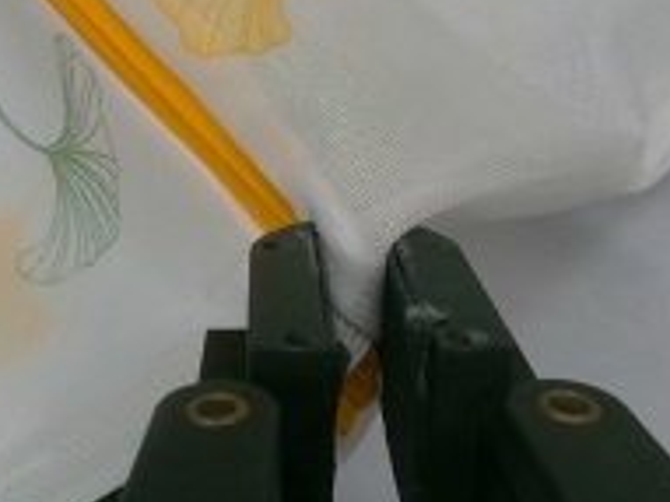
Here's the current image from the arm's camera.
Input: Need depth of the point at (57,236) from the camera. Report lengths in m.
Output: Around 0.174 m
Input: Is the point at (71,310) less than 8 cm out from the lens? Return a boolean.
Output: False
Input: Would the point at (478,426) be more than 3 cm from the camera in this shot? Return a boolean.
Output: True
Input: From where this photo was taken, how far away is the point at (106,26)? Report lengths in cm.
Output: Around 15.9 cm
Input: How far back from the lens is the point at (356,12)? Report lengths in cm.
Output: Around 14.8 cm
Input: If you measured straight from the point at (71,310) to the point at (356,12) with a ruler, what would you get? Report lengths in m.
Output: Around 0.088 m
